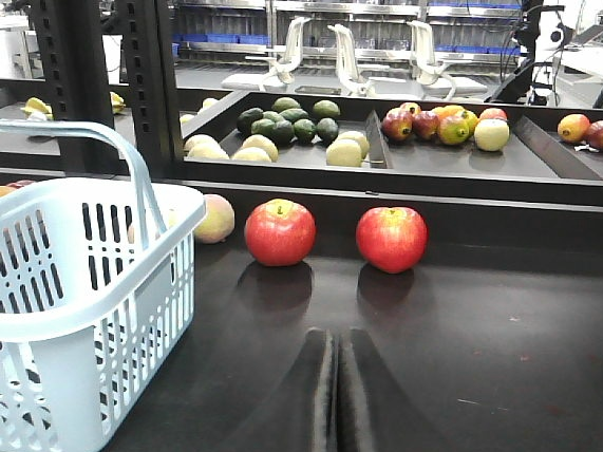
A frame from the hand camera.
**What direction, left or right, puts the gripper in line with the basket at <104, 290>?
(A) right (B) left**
B

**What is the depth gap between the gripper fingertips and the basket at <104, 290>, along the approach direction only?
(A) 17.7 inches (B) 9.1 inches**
B

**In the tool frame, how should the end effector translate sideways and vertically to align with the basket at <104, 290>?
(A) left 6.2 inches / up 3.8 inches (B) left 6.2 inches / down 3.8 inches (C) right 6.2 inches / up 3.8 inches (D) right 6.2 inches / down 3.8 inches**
B

